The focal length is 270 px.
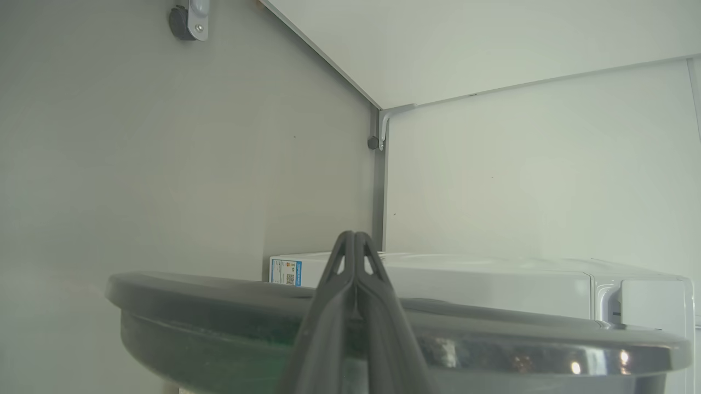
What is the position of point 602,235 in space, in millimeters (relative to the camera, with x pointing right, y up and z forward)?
(741, -81, 758)

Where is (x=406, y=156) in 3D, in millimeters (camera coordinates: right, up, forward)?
(234, 222, 1144)

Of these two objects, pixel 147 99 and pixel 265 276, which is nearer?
pixel 147 99

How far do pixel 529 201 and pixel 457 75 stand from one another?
1.656 ft

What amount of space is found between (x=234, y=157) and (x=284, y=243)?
0.259m

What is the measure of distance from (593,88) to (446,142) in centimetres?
48.3

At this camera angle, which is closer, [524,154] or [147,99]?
[147,99]

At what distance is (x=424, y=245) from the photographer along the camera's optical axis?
103.9cm

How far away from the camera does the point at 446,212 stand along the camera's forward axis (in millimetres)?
1015

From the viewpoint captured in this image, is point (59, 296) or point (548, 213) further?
point (548, 213)

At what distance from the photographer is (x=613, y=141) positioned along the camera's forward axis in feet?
2.547

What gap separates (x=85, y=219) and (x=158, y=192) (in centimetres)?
10.7

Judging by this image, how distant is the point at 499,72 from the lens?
89.4 centimetres

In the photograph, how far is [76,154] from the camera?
35.5cm

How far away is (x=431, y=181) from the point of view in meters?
1.066

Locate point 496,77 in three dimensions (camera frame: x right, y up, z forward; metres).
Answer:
(0.510, 0.461, 0.923)

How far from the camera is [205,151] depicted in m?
0.516

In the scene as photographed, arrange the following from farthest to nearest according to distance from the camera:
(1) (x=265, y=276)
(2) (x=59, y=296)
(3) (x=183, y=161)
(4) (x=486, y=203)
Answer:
1. (4) (x=486, y=203)
2. (1) (x=265, y=276)
3. (3) (x=183, y=161)
4. (2) (x=59, y=296)

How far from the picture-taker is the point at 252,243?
0.624m

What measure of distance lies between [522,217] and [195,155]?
954mm

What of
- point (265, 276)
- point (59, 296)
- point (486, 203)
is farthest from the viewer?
point (486, 203)

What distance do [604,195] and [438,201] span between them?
49.8 cm

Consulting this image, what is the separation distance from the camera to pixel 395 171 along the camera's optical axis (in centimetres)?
115.8
